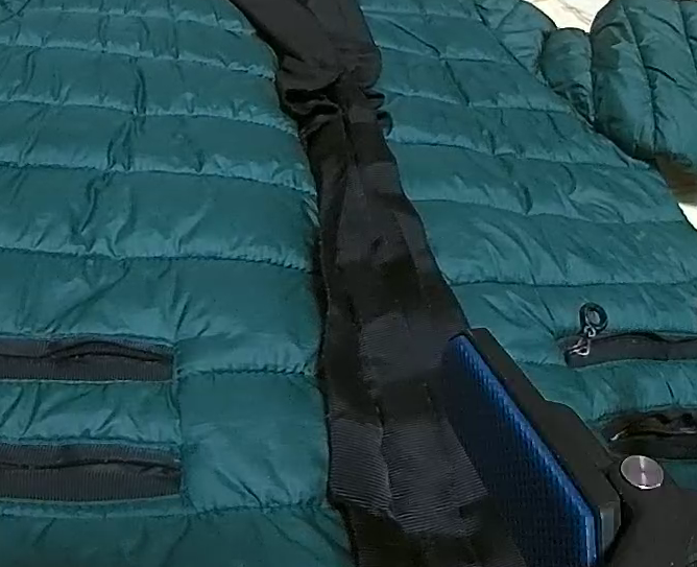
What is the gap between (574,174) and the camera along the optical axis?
33.8cm

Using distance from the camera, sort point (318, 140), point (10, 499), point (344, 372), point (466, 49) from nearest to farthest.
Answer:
point (10, 499) < point (344, 372) < point (318, 140) < point (466, 49)

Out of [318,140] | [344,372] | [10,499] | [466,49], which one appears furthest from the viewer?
[466,49]

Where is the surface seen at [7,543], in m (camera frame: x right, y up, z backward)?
(-0.079, -0.070, -0.137)

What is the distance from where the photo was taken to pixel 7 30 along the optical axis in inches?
11.31

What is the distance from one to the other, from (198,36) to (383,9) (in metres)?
0.147

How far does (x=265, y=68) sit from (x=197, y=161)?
0.097 metres

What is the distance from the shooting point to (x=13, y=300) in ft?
0.628

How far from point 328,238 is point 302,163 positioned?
0.157ft

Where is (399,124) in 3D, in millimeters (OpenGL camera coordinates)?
(28, 80, -325)

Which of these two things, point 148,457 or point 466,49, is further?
point 466,49

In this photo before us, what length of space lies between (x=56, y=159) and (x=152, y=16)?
0.471ft

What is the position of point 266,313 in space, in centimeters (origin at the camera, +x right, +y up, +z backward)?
(-2.7, -1.0, -21.3)

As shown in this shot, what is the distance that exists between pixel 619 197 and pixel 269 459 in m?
0.252

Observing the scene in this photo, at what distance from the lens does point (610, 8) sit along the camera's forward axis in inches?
16.75

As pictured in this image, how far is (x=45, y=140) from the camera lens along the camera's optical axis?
24.2cm

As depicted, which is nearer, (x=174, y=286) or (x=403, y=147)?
(x=174, y=286)

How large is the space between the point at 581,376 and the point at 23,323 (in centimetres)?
20.2

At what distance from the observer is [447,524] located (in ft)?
0.582

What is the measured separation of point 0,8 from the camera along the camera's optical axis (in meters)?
0.300

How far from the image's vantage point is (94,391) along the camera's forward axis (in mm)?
178

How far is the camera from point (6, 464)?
15.5 cm

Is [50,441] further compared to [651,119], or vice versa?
[651,119]
